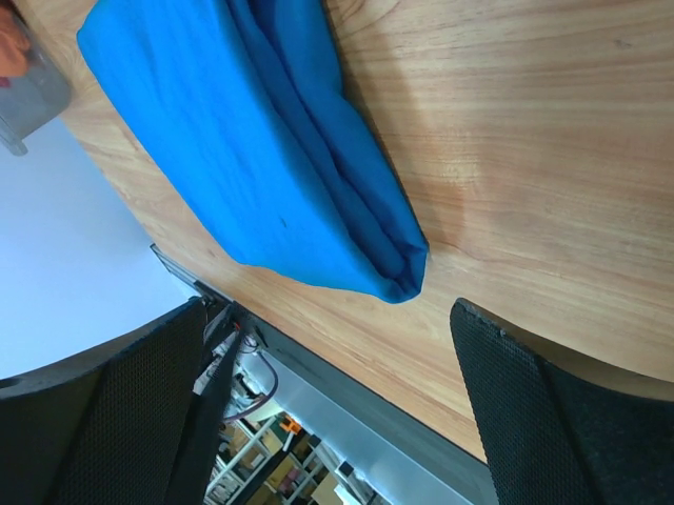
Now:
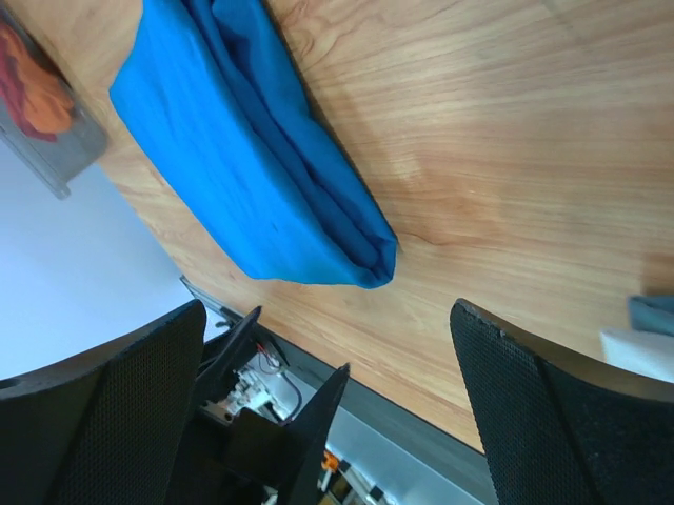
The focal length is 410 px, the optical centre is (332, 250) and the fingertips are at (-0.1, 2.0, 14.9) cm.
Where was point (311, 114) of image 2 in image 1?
[344, 92]
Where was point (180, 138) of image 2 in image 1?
[168, 101]
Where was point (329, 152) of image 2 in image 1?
[362, 141]
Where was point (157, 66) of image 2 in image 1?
[145, 13]
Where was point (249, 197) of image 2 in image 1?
[252, 183]
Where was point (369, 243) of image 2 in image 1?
[396, 250]
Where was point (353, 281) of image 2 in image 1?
[376, 293]
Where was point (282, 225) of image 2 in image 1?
[296, 223]
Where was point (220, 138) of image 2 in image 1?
[223, 111]
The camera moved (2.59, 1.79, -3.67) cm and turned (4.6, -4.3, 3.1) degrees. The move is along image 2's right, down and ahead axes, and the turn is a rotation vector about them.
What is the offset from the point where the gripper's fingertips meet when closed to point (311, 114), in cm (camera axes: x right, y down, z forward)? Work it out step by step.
Same point in image 1: (344, 92)
Lens distortion: small
With the camera's turn undone = (344, 92) rotated by (-4.6, 4.3, -3.1) degrees = (367, 127)
Shift in x = 367 - 311 = 56 px
Pixels from centre = 367 - 332 = 35 px
Depth = (focal length · move right - pixels from centre · move ahead) / shift = (410 · 2.59 - 35 · (-3.67)) / 56 = (1061.9 - (-128.45)) / 56 = 1190.35 / 56 = 21.3 cm
Right of the camera = (x - centre x) · depth / focal length = (311 - 332) · 21.3 / 410 = -1.1 cm
Down from the camera = (y - centre y) · depth / focal length = (114 - 250) · 21.3 / 410 = -7.1 cm
Offset = (right, down, depth) - fingertips = (-1.1, -7.1, 21.3) - (-0.1, 2.0, 14.9) = (-1.0, -9.1, 6.4) cm
Between the fingers? no
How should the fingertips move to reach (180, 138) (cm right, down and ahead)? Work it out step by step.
Same point in image 1: (168, 101)
Lens distortion: small
With the camera's turn undone = (168, 101) rotated by (-4.6, 4.3, -3.1) degrees = (200, 148)
Shift in x = 200 - 180 = 20 px
Pixels from centre = 200 - 332 = -132 px
Depth = (focal length · move right - pixels from centre · move ahead) / shift = (410 · 2.59 - (-132) · (-3.67)) / 20 = (1061.9 - 484.44) / 20 = 577.46 / 20 = 28.9 cm
Right of the camera ≈ -10.8 cm
Down from the camera ≈ -8.0 cm
Offset = (right, down, depth) - fingertips = (-10.8, -8.0, 28.9) - (-0.1, 2.0, 14.9) = (-10.7, -10.0, 14.0) cm
Between the fingers? no
